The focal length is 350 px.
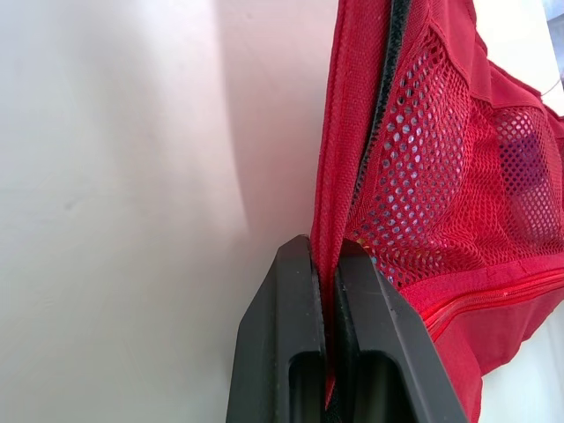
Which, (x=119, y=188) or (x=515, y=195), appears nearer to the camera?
(x=119, y=188)

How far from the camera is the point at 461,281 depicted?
13.7 centimetres

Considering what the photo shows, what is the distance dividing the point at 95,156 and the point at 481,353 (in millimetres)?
171

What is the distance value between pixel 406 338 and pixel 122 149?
7.3cm

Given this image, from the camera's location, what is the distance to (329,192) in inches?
2.84

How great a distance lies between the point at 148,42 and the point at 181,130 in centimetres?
2.3

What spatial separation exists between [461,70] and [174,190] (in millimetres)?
124

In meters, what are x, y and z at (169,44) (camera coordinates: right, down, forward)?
(-0.030, -0.045, 0.092)

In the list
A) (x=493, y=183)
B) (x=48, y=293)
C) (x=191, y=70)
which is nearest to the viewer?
(x=48, y=293)

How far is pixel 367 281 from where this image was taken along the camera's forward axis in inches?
2.70

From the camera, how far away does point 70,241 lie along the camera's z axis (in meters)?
0.073

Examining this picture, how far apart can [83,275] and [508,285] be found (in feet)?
0.563

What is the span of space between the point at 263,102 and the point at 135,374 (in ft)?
0.268

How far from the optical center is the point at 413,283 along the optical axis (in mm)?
121

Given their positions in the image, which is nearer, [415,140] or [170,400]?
[170,400]

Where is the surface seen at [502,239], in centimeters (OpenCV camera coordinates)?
(10.5, 1.3, 16.5)

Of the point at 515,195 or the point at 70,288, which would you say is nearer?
the point at 70,288

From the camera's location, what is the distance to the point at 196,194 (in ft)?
0.298

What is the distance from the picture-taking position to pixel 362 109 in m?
0.071

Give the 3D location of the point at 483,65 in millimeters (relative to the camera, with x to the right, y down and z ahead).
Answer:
(105, -77, 179)

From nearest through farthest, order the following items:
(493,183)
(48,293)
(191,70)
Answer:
(48,293), (191,70), (493,183)

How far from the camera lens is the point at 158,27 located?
90mm

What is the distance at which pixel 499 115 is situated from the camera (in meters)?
0.176
